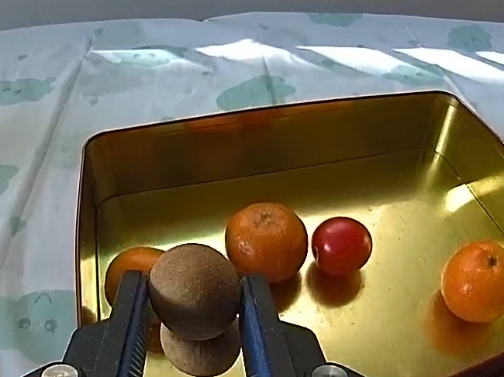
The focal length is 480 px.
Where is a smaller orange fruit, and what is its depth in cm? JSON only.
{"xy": [480, 278], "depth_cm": 19.0}
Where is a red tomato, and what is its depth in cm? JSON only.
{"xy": [342, 243], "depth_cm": 22.2}
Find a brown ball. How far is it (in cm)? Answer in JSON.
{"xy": [195, 285], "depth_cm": 11.0}
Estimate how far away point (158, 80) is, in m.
0.402
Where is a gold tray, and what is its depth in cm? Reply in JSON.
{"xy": [415, 166], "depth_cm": 29.7}
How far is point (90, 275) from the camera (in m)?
0.214
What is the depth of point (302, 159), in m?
0.296
